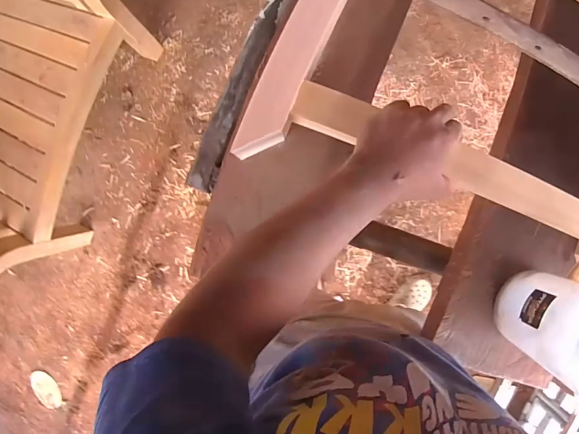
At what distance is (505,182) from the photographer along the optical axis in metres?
0.431

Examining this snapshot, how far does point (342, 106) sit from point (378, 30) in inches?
6.57

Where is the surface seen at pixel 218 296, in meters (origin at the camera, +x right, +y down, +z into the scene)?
(-0.061, 0.064, 0.325)

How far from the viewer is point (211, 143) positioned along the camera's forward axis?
0.564 m

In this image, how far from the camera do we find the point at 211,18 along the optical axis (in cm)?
131.8

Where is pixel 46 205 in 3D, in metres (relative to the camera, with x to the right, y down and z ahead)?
(-0.714, -0.033, 1.002)

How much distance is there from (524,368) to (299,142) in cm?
48.0

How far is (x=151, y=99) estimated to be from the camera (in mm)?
1343

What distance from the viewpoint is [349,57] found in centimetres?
50.8

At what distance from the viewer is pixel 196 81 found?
1327mm

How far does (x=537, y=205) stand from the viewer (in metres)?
0.426

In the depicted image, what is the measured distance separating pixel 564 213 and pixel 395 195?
239 millimetres

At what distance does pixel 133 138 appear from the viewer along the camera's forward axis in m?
1.353

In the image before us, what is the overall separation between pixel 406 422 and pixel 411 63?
4.319 ft

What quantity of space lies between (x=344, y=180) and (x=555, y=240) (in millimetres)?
374

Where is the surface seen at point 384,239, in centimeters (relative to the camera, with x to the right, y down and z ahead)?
(13.6, 3.3, 56.5)

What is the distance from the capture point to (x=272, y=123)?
0.423 m
